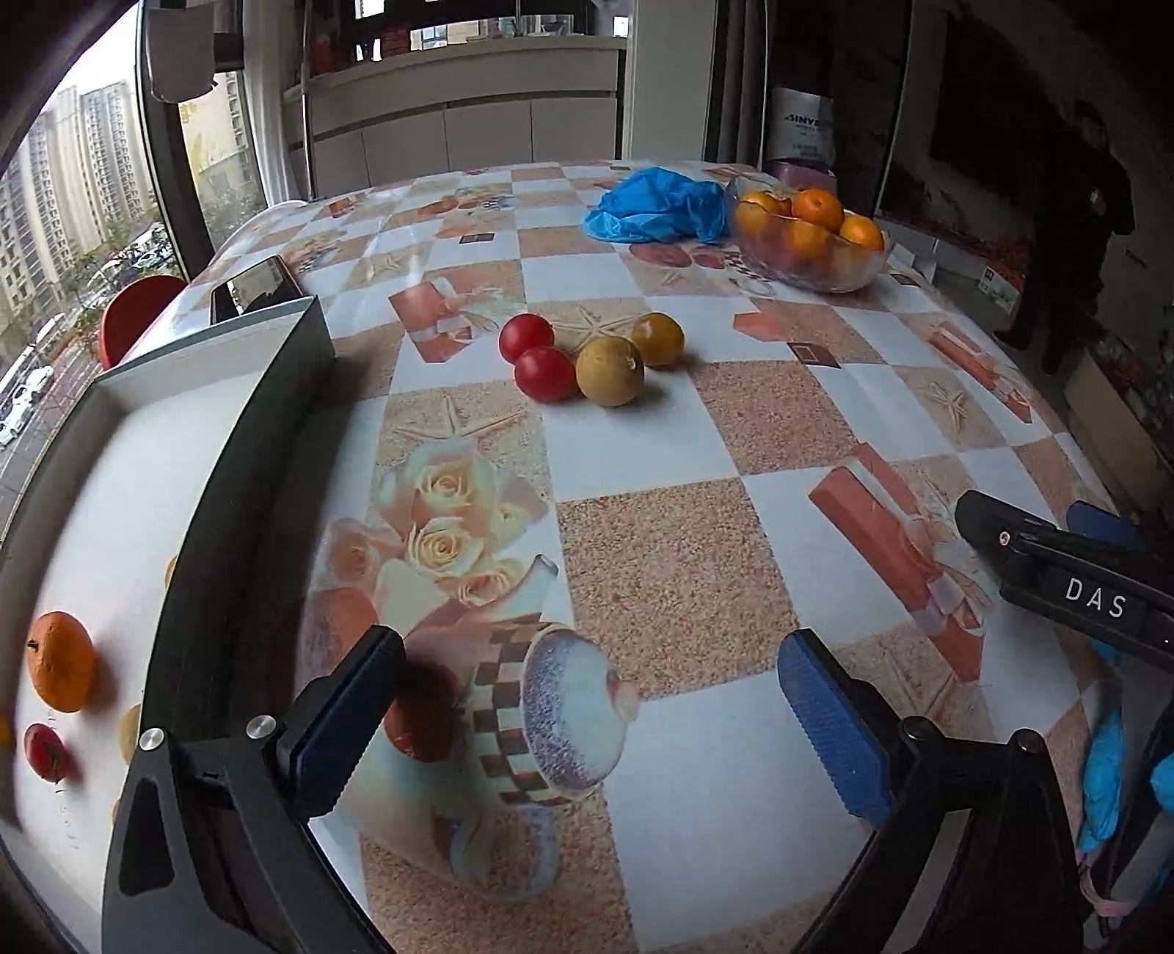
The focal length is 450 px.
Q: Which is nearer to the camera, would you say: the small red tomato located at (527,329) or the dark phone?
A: The small red tomato.
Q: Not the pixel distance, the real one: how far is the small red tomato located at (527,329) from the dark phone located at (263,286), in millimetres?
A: 263 millimetres.
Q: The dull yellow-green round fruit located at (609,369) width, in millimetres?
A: 24 millimetres.
